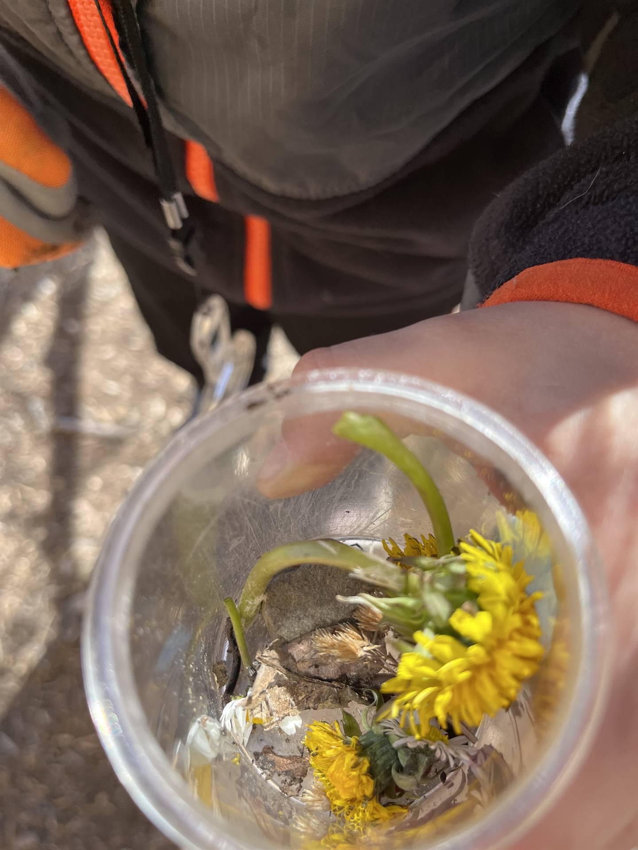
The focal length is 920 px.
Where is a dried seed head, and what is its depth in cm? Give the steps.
Position in the image: (344, 643)
Edge pixels: (313, 639), (378, 648)
Size in pixels = √((378 − 313)² + (648 − 639)²) = 66 px
Real size ≈ 1.2 cm
Depth = focal length × real size / size in pixels = 920 × 1.2 / 66 = 16.7 cm
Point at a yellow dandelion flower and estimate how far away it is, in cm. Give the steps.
Position in the image: (477, 662)
Edge pixels: (418, 737), (521, 562)
Size in pixels = √((521 − 418)² + (737 − 562)²) = 203 px
Real size ≈ 3.1 cm
Depth = focal length × real size / size in pixels = 920 × 3.1 / 203 = 14.0 cm
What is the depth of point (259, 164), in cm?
24.0
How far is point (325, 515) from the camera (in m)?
0.188
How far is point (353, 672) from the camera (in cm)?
16.7
